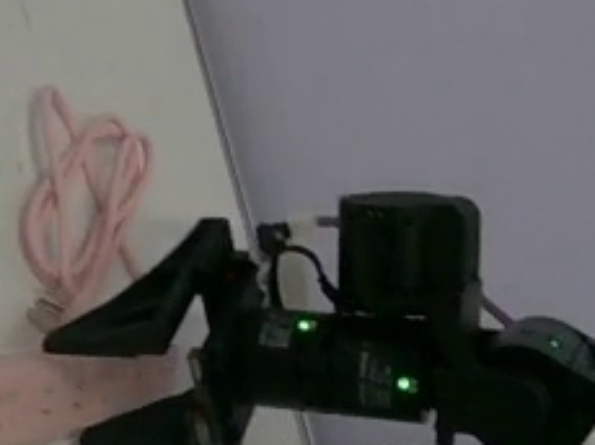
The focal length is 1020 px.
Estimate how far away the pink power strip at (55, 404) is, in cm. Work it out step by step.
Actual span ~ 4.9 cm
Endpoints: (48, 356), (61, 437)
Span in pixels = sqrt((61 - 48)**2 + (437 - 356)**2) = 82 px
Distance = focal length * actual span / span in pixels = 1020 * 4.9 / 82 = 61.0 cm
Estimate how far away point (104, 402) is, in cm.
61.8
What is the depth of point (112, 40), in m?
0.82
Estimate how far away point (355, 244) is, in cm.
51.8
